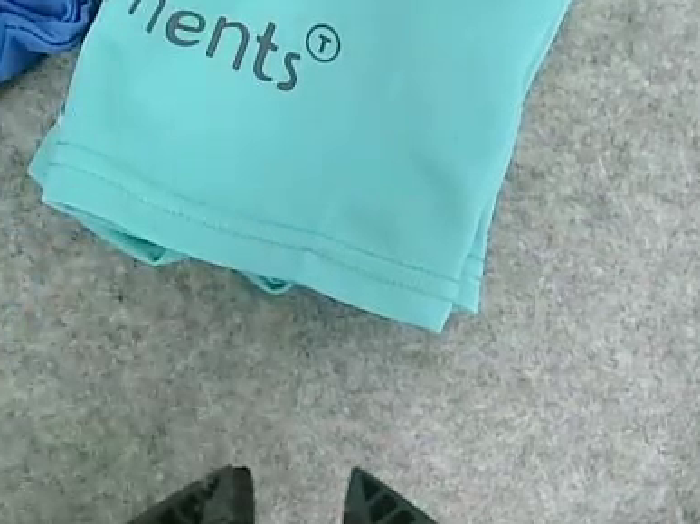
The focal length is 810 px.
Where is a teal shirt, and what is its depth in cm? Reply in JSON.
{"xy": [295, 103], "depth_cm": 25.2}
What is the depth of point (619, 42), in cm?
30.6
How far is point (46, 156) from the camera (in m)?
0.25
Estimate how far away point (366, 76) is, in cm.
25.7
